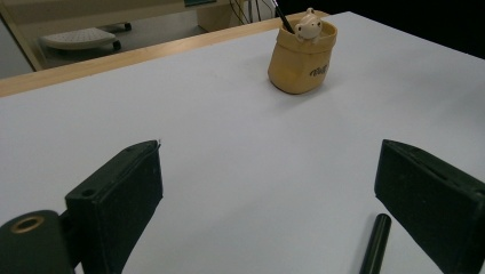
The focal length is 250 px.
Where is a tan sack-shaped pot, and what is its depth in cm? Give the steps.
Position in the image: (302, 63)
Endpoints: (275, 48), (328, 63)
Size in pixels = sqrt((328 - 275)^2 + (63 - 48)^2) = 55 px
True size: about 7.4 cm
Distance from the camera = focal length * true size / size in pixels = 250 * 7.4 / 55 = 33.6 cm
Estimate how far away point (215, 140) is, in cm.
27.2
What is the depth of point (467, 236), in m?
0.060
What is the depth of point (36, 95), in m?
0.317
